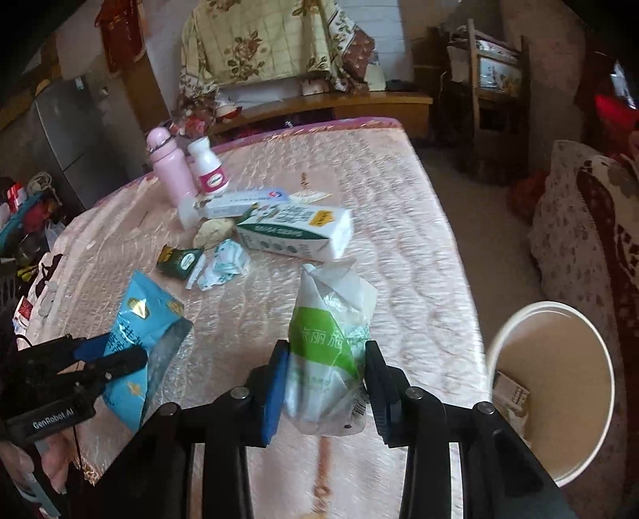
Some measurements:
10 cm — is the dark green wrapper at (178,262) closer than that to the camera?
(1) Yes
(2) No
2
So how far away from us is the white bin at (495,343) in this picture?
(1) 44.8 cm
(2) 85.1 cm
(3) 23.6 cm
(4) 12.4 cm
3
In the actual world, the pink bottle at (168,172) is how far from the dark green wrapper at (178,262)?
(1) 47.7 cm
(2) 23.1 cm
2
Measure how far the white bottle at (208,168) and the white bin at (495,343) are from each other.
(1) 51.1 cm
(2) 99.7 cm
1
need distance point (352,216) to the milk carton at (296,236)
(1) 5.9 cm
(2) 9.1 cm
2
